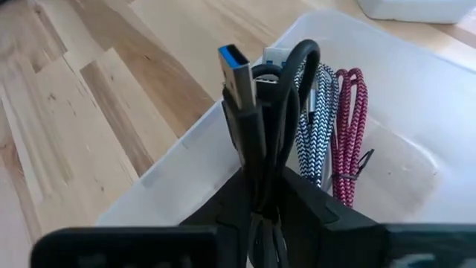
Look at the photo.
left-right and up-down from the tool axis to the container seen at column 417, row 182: 10.6 cm to the right, 3.0 cm down
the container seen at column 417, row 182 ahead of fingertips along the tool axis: 4.2 cm
